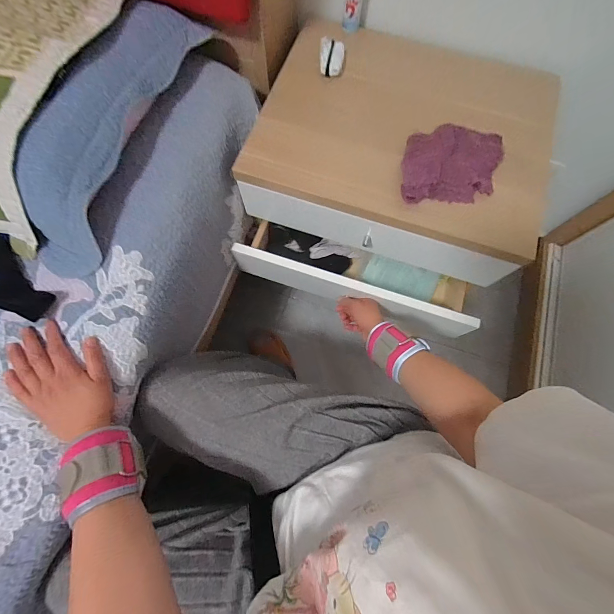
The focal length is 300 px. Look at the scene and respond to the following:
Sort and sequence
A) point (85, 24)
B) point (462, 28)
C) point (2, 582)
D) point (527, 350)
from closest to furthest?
point (2, 582) < point (85, 24) < point (462, 28) < point (527, 350)

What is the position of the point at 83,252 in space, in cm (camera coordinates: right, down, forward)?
(-30.5, -7.4, 41.1)

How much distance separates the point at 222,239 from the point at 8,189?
294mm

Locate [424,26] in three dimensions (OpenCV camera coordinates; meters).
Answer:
(0.215, -0.514, 0.554)

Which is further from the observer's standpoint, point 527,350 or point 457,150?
point 527,350

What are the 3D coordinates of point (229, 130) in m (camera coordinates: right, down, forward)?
(-0.130, -0.298, 0.509)

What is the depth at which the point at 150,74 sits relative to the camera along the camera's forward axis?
43.8 centimetres

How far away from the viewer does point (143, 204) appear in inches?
17.51

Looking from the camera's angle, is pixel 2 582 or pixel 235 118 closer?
pixel 2 582

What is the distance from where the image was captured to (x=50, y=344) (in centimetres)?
39.5

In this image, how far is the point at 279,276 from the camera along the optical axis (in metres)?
0.678

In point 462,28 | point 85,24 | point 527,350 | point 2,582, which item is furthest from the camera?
point 527,350

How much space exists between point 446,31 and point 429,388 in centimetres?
63.6

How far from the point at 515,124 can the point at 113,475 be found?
2.438 feet

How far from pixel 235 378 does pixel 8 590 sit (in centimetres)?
33.7

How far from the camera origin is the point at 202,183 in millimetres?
486

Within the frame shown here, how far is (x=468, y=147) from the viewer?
48.1 centimetres

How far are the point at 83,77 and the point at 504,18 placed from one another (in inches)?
26.07

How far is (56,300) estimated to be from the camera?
407mm

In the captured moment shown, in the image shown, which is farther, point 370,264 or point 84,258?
point 370,264

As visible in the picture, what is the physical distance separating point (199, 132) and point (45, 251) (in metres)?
0.285

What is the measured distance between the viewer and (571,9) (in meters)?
0.469

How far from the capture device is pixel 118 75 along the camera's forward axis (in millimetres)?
411
